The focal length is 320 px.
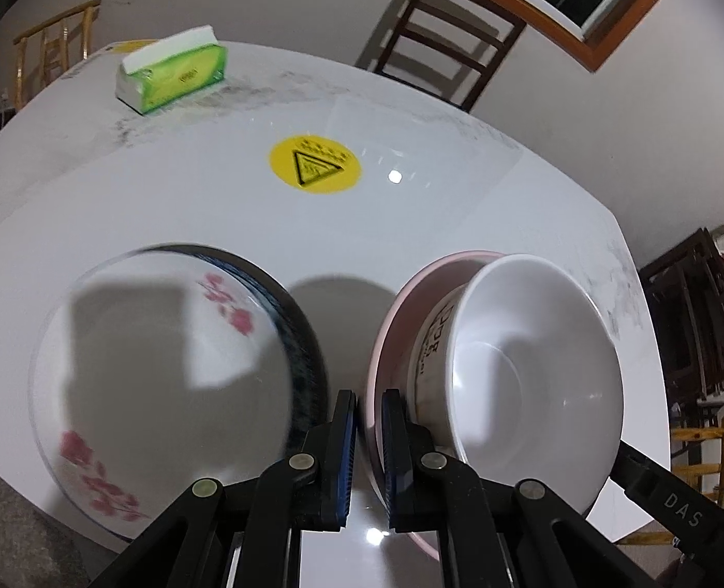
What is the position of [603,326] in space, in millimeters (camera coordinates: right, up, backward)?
(124, -15, -129)

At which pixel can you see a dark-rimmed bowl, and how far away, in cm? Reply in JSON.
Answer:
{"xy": [302, 339], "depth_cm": 19.9}

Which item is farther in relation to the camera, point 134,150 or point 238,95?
point 238,95

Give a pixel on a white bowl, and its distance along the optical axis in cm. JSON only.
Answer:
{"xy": [525, 375], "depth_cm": 15.5}

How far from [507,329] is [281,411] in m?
0.13

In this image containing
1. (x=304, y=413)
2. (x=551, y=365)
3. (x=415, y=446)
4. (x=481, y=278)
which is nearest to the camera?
(x=415, y=446)

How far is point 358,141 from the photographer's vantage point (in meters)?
0.36

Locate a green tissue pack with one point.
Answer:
(176, 72)

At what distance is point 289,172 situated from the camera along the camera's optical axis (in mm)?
297

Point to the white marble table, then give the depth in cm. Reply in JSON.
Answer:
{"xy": [167, 184], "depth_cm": 24.8}

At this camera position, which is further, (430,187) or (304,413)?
(430,187)

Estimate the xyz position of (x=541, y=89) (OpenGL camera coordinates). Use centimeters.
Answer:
(65.5, 78.3, -87.1)

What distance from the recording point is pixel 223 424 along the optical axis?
171mm

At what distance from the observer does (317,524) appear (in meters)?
0.06

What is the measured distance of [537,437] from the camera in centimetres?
14.1

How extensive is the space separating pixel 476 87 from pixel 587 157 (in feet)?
2.23

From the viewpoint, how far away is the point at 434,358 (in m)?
0.10

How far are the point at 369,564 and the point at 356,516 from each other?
4.0 centimetres

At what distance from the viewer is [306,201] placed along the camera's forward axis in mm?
285

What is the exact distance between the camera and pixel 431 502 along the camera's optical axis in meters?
0.06

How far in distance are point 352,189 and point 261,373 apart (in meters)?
0.21

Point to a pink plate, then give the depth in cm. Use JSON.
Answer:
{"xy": [401, 323], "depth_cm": 13.2}

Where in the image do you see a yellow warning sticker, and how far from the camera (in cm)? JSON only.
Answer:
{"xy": [316, 165], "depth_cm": 31.4}
